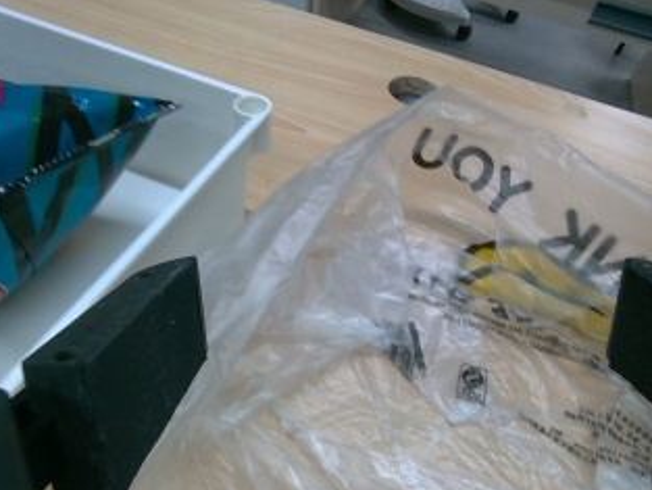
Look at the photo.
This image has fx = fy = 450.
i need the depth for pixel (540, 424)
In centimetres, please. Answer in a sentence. In camera coordinates, pixel (540, 424) has a depth of 21.1 centimetres.
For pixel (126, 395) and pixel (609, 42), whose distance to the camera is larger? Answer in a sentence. Between pixel (609, 42) and pixel (126, 395), the one that lies farther from the camera is pixel (609, 42).
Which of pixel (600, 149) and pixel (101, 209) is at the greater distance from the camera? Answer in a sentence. Comparing pixel (600, 149) with pixel (101, 209), the object at greater depth is pixel (600, 149).
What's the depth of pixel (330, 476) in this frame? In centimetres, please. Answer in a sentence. Pixel (330, 476) sits 19.2 centimetres from the camera.
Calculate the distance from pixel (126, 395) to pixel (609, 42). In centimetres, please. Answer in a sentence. A string stretched from pixel (126, 395) to pixel (609, 42) would measure 238.3 centimetres.
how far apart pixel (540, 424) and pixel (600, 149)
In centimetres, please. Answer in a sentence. The actual distance between pixel (540, 424) and pixel (600, 149) is close to 27.3 centimetres.
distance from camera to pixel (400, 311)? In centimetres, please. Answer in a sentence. The distance between the lens and pixel (400, 311) is 24.8 centimetres.
